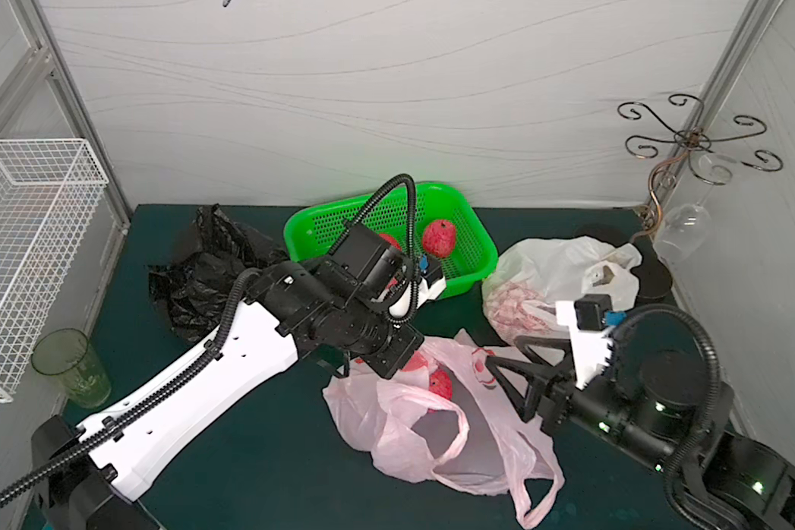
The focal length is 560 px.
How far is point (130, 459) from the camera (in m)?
0.421
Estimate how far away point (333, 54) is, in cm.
97.4
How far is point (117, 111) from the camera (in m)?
1.067
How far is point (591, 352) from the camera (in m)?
0.552
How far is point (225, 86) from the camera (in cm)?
104.5
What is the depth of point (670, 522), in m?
0.488
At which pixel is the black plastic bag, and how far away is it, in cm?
(216, 260), 97.6 cm
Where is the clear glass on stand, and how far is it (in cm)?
(687, 223), 89.2 cm
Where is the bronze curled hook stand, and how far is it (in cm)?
(711, 162), 83.1 cm
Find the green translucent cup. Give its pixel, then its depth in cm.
(61, 353), 85.8 cm
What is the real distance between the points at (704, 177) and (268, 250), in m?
0.711
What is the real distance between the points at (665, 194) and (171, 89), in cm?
105.0
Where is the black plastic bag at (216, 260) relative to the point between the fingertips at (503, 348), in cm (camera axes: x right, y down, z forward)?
-42.7, -10.6, 32.6
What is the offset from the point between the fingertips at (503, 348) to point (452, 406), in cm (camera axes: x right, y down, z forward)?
-6.3, 6.3, -1.9
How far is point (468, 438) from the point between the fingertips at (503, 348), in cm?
11.3
